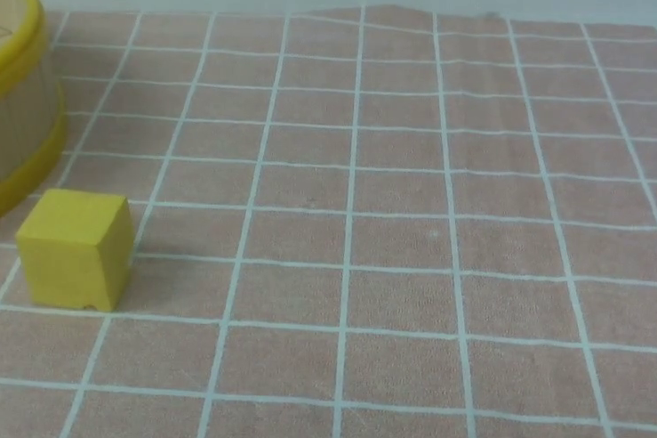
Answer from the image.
Does the yellow cube at pixel (76, 230) measure over 9 cm across? Reply YES or NO.
Answer: NO
Please say which way the yellow cube at pixel (76, 230) must be moved horizontally for it to be centred in this photo.
Answer: right
